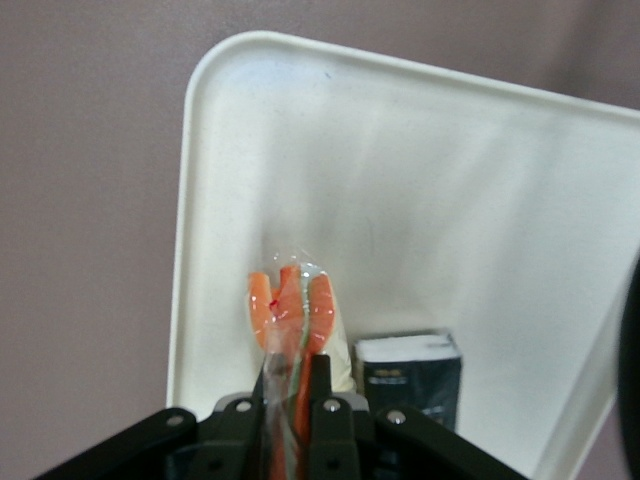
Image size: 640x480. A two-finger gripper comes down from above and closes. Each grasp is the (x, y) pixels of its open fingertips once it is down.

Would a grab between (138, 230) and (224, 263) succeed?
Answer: Yes

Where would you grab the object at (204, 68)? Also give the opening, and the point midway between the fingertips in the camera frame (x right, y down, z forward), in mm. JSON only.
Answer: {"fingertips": [[155, 248], [210, 257]], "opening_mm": 27, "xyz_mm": [-70, 6, 191]}

